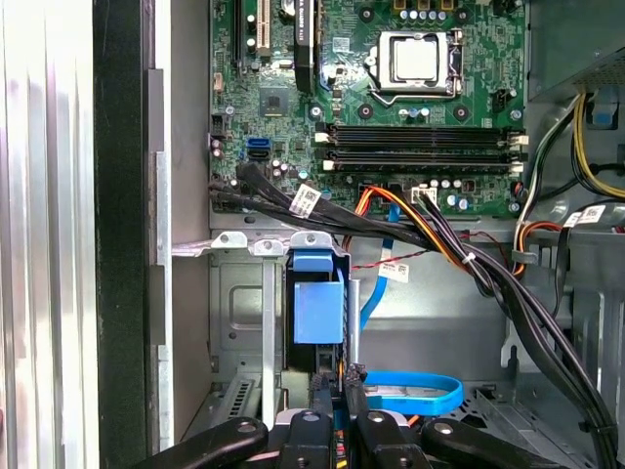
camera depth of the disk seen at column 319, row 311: 0.164 metres
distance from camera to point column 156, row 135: 0.149 metres
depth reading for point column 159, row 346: 0.153 metres
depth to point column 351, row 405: 0.127 metres
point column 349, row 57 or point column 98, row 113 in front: Point column 98, row 113
